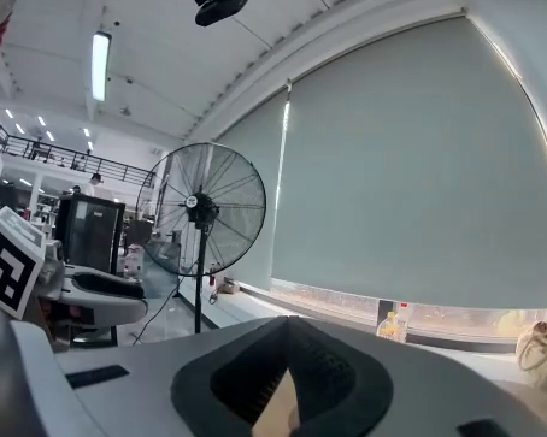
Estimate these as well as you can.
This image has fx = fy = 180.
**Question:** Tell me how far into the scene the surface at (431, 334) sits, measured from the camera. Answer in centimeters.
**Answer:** Approximately 62.0 centimeters.

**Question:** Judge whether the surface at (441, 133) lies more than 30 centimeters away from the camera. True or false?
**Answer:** true

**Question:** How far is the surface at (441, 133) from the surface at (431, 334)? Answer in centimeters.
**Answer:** Around 102.6 centimeters, point to point.

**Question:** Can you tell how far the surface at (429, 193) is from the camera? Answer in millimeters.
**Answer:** Around 689 millimeters.

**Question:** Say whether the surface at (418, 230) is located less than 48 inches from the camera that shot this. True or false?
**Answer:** true

